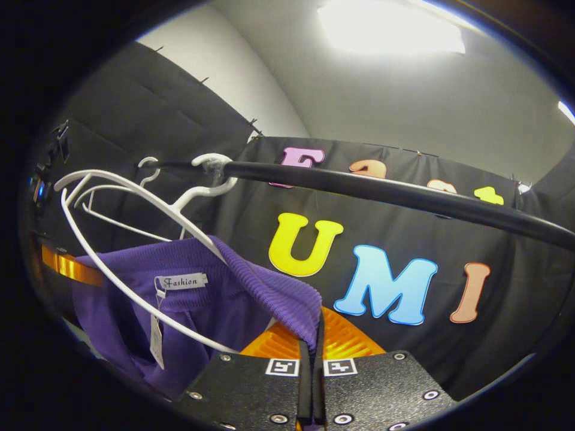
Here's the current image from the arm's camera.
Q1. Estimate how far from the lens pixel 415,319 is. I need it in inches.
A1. around 17.9 inches

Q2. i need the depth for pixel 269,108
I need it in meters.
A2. around 1.753 meters

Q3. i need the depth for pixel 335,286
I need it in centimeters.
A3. around 64.3 centimeters

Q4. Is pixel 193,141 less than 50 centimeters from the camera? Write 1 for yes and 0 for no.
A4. 0

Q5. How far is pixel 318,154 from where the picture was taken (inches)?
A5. around 40.9 inches

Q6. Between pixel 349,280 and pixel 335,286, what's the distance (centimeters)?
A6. around 5.7 centimeters

